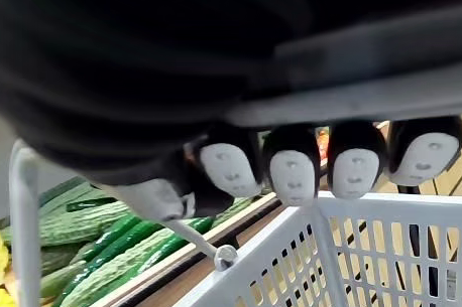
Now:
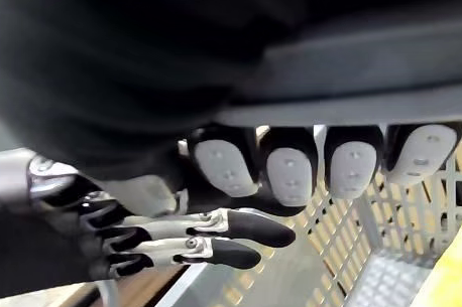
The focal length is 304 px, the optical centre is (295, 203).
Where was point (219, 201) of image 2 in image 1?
on the gripper
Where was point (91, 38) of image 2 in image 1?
on the gripper
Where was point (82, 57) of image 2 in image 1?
on the gripper
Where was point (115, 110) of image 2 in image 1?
on the gripper
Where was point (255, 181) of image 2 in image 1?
on the gripper
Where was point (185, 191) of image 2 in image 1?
on the gripper
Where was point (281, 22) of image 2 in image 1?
on the gripper
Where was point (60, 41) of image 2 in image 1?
on the gripper
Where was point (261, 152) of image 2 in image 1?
on the gripper
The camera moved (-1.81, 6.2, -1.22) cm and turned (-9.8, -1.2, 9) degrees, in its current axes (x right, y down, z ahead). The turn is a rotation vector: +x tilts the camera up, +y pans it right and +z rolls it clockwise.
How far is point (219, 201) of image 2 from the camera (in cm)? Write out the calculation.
In image 1: it moves with the camera, so can't triangulate
Estimated depth ≈ 10.9 cm
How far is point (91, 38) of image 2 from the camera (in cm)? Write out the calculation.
In image 1: it moves with the camera, so can't triangulate
Estimated depth ≈ 4.5 cm
